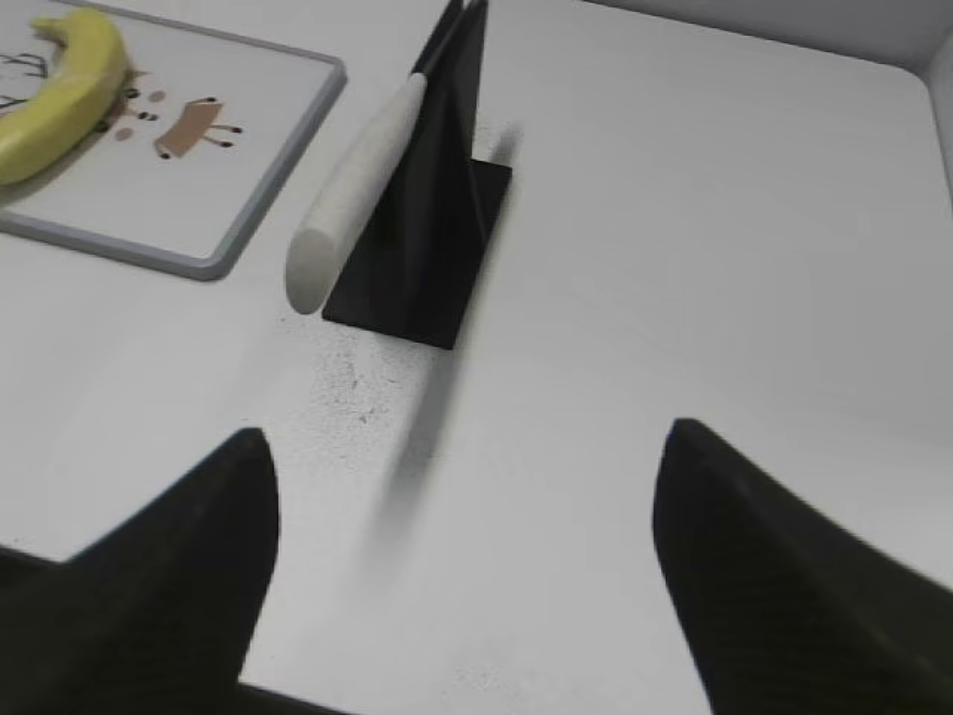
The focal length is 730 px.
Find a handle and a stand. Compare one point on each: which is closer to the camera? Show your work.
Handle: pixel (358, 185), depth ≈ 27.5 cm
Stand: pixel (432, 224), depth ≈ 41.4 cm
Depths: 27.5 < 41.4
Answer: handle
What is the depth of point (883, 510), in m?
0.372
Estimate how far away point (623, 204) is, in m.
0.490
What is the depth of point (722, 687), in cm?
9.7
